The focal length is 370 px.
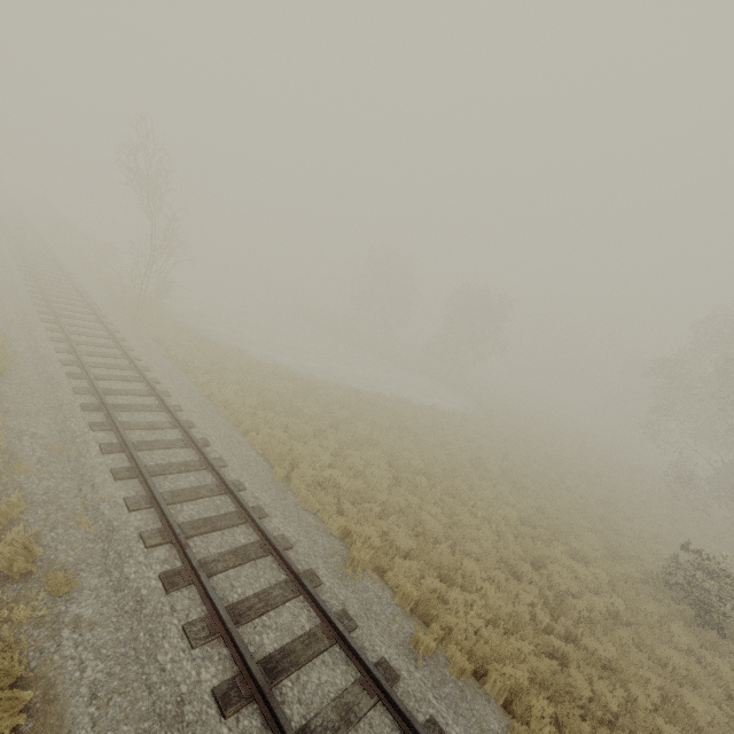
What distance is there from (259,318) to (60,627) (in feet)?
108

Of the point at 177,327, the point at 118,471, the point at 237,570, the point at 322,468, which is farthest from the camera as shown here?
the point at 177,327

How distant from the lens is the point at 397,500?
11.8 m

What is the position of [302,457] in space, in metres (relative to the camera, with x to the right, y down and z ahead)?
(-2.11, 2.93, 11.95)

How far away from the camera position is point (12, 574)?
5.29m

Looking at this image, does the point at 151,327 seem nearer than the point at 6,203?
Yes

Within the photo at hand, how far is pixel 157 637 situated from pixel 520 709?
6140 mm

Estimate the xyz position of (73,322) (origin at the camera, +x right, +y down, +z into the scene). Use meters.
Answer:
(-11.55, -1.74, 14.47)

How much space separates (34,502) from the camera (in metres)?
6.55

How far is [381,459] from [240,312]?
2625 cm

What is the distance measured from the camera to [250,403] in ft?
48.1

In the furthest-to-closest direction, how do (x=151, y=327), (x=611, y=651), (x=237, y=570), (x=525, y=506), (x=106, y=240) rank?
(x=106, y=240), (x=151, y=327), (x=525, y=506), (x=611, y=651), (x=237, y=570)

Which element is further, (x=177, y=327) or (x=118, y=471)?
(x=177, y=327)

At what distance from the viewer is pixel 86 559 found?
589cm

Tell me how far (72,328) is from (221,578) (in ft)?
41.8

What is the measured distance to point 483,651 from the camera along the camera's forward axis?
7164mm

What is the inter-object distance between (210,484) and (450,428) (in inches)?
670

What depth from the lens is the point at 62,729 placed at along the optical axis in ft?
13.3

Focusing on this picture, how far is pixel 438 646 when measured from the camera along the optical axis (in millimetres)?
7008

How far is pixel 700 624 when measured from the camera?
39.0 ft

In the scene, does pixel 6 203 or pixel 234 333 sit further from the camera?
pixel 6 203
